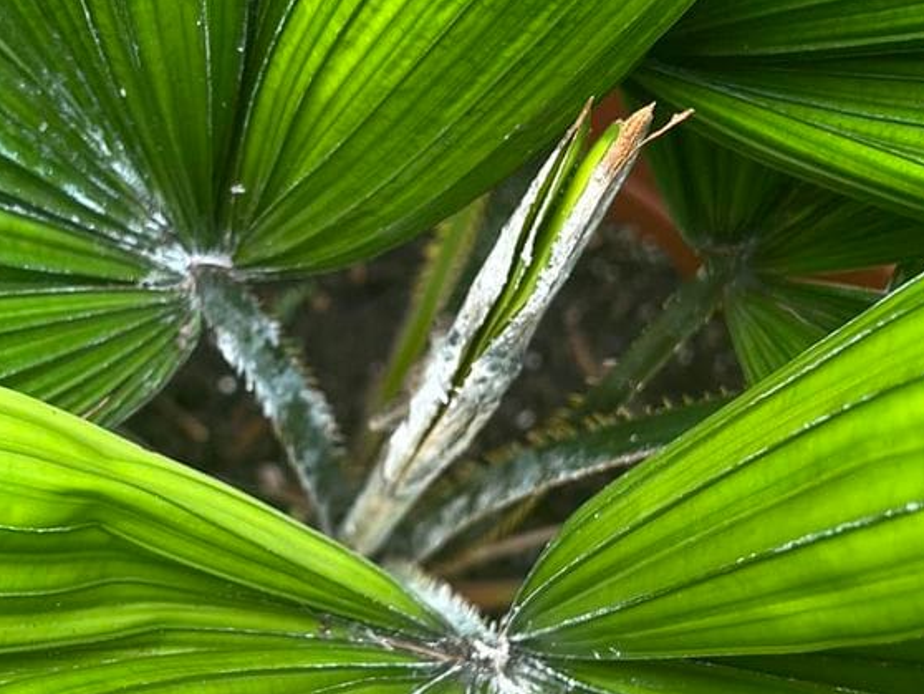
farther one between the spot at (514, 65) and the spot at (113, 585) - The spot at (514, 65).
d(the spot at (196, 90), the spot at (113, 585)) - 11.8 centimetres.
the rolled new leaf spear @ (499, 320) to the spot at (514, 65) straight line - 4.9 centimetres.
range to the rolled new leaf spear @ (499, 320) - 36.6 centimetres.
proximity winner the spot at (196, 90) vs the spot at (850, 552) - The spot at (850, 552).
